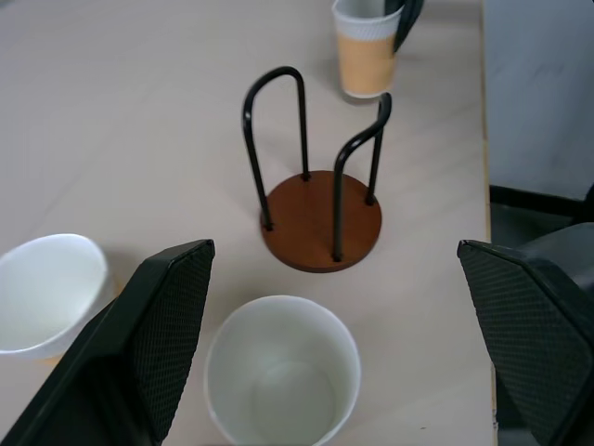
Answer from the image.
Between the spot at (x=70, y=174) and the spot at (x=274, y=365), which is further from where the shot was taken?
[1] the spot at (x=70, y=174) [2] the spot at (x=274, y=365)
1

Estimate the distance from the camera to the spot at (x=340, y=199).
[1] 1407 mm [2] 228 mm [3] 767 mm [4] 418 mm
2

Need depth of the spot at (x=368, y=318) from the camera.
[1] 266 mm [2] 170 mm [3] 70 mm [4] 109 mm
1

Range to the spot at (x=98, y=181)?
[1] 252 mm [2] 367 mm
2

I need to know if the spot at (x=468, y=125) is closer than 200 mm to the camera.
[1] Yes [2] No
2

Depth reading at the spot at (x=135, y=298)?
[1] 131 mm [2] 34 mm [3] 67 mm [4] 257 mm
3

